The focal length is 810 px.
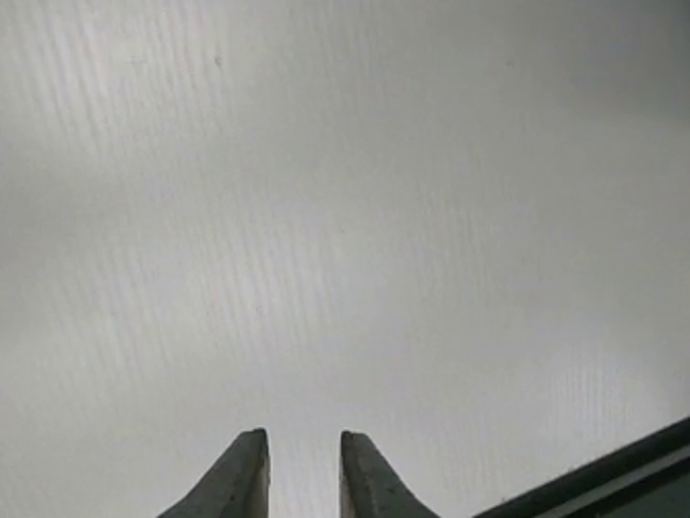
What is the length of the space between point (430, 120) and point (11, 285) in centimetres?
17.7

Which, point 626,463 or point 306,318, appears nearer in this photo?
point 306,318

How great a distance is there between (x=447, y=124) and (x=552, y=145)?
0.188ft

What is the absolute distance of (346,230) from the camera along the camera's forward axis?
13.31 inches

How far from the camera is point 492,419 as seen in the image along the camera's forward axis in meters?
0.405

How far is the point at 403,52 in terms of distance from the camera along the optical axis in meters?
0.328

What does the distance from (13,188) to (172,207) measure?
0.056 meters

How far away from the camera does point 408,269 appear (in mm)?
357

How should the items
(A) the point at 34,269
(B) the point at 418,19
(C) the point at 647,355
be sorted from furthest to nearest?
(C) the point at 647,355
(B) the point at 418,19
(A) the point at 34,269

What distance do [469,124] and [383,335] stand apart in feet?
0.318

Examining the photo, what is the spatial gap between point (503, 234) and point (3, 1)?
0.223m

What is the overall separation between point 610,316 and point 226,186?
0.219 metres

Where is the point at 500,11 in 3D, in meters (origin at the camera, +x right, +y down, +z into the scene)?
(0.061, -0.099, 0.342)

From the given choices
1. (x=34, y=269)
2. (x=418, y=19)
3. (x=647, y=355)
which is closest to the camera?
(x=34, y=269)

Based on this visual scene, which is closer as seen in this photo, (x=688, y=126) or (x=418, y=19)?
(x=418, y=19)

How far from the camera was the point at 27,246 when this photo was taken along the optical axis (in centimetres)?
28.3

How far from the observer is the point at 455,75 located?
341 millimetres

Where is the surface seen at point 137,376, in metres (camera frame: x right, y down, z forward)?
(-0.083, 0.047, 0.313)

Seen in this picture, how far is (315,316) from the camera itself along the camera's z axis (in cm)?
34.2

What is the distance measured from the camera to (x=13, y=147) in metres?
0.273

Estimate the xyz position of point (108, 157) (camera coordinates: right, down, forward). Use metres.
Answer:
(-0.085, -0.035, 0.287)

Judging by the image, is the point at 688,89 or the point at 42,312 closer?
the point at 42,312

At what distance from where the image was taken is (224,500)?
4.07 inches
